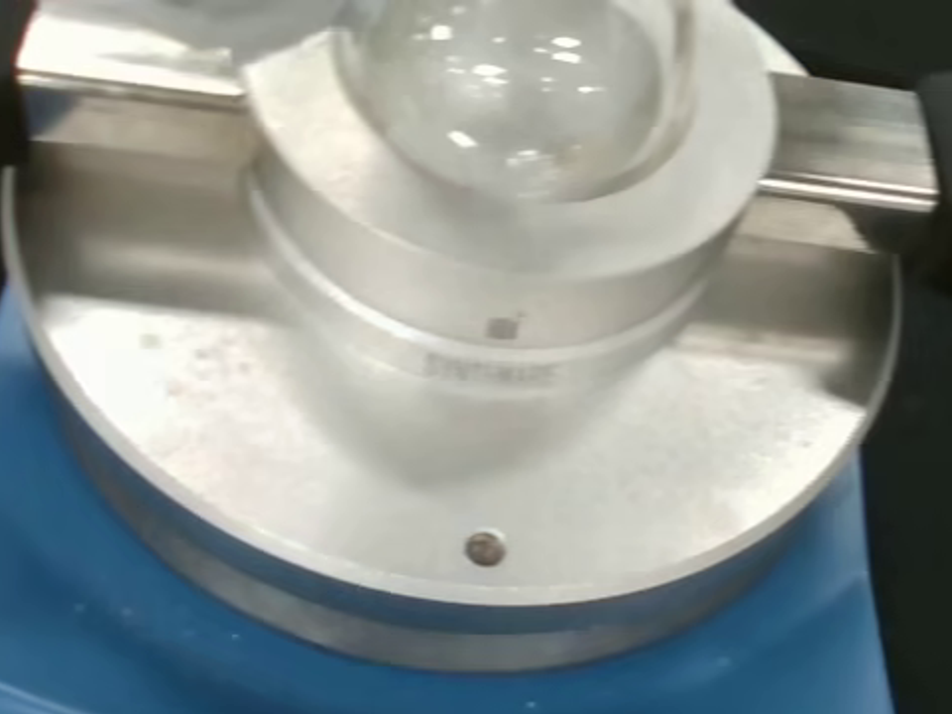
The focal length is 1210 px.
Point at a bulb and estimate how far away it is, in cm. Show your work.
Pixel: (522, 100)
Endpoints: (357, 100), (689, 100)
Size in the image = 689 − 357 = 332 px
Physical size ≈ 4.7 cm
Distance from the camera = focal length × physical size / size in the image = 1210 × 4.7 / 332 = 17.1 cm
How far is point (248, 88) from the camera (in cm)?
16.5
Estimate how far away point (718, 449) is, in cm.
18.3
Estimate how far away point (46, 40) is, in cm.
16.7
